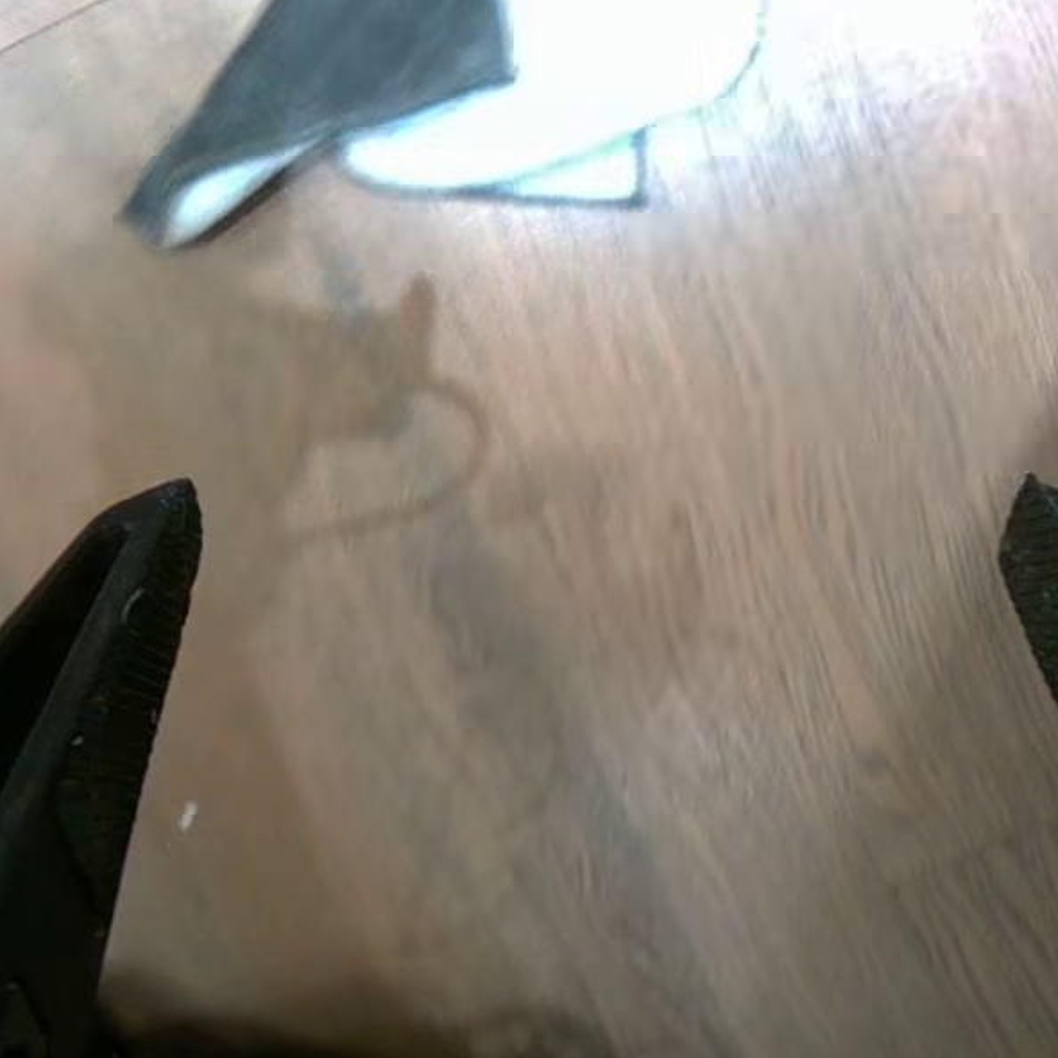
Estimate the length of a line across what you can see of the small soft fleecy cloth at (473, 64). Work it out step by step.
Physical size ≈ 24.7 cm
Edge pixels: (211, 90), (758, 37)
Apparent size = √((758 − 211)² + (90 − 37)²) = 550 px
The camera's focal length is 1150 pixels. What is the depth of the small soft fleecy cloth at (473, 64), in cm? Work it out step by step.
Distance from the camera = focal length × physical size ÷ apparent size = 1150 × 24.7 ÷ 550 = 51.6 cm
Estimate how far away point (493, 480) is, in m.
0.583
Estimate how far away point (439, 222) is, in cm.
54.0
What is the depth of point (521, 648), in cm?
61.4
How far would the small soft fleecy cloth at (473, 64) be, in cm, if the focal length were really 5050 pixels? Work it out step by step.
Distance from the camera = focal length × physical size ÷ apparent size = 5050 × 24.7 ÷ 550 = 226.8 cm
